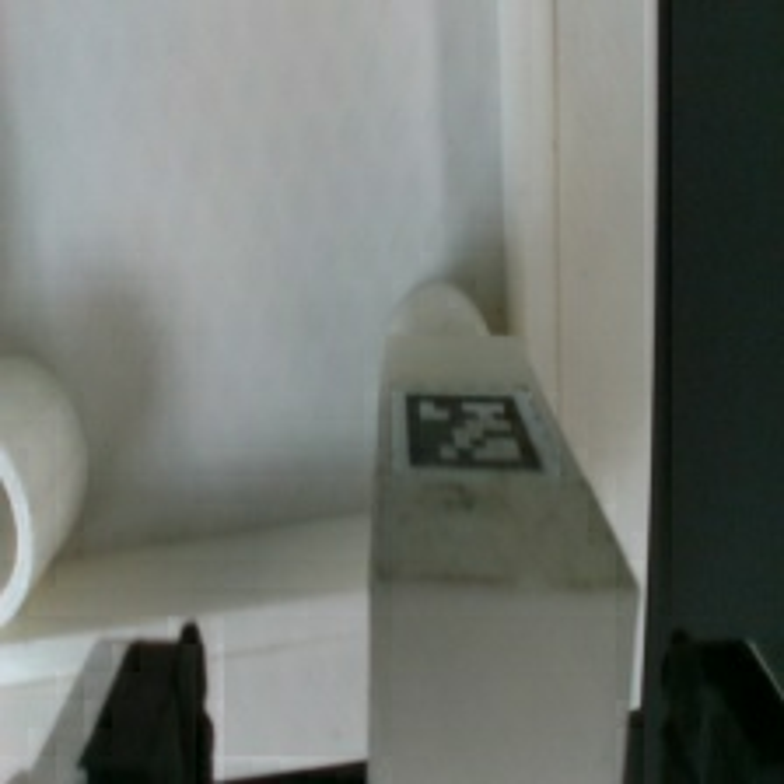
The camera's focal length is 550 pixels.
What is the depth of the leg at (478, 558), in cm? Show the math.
Physical size ≈ 3.1 cm
Opposite edges: (376, 558), (624, 558)
Size in the image = 624 − 376 = 248 px
Depth = focal length × physical size ÷ size in the image = 550 × 3.1 ÷ 248 = 6.9 cm
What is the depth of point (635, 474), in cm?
13.3
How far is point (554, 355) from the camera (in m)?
0.128
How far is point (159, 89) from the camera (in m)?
0.142
